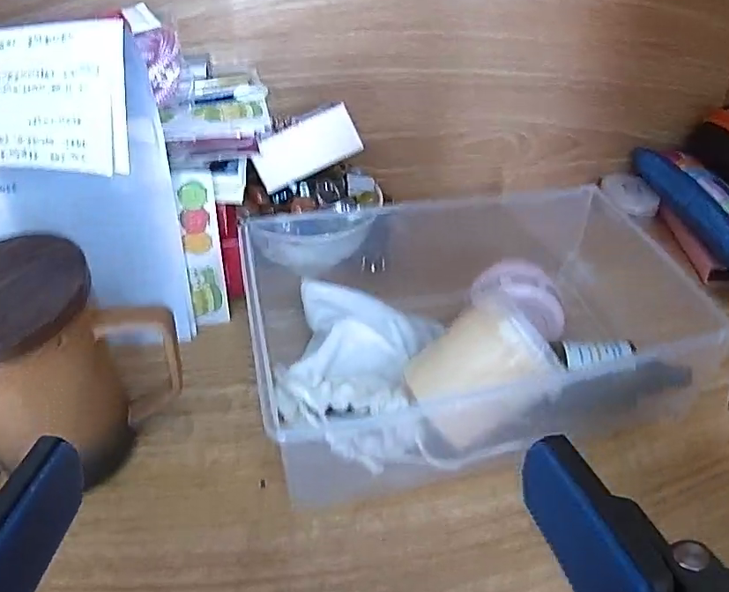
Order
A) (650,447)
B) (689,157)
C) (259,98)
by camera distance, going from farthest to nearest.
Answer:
(689,157), (259,98), (650,447)

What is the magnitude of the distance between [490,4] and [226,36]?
0.685 feet

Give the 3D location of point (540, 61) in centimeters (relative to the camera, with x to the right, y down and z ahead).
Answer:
(15.7, -20.0, 42.1)

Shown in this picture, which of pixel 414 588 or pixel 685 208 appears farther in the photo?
pixel 685 208

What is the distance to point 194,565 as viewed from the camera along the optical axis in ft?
0.738

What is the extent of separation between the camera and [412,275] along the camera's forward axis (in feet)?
1.260

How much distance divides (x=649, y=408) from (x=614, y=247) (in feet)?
0.401

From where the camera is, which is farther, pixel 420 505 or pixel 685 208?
pixel 685 208

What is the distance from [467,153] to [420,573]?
1.139ft

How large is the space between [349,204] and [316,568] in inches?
9.59

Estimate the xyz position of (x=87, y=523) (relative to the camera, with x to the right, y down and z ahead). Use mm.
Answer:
(-139, 118, 234)

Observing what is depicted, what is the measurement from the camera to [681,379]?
0.271 metres

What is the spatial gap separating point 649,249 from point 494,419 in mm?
173

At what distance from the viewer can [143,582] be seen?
0.213m

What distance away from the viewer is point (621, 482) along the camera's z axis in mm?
270

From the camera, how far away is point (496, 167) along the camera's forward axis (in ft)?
1.556

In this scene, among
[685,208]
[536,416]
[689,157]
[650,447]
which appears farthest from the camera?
[689,157]

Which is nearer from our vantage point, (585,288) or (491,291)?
(491,291)

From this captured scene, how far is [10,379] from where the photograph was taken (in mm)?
184

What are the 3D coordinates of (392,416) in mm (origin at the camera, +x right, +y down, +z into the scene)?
(12, 48, 214)

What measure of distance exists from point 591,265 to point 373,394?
21.7 cm

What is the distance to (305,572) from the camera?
8.99 inches

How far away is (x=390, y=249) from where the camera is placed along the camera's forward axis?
0.365 metres
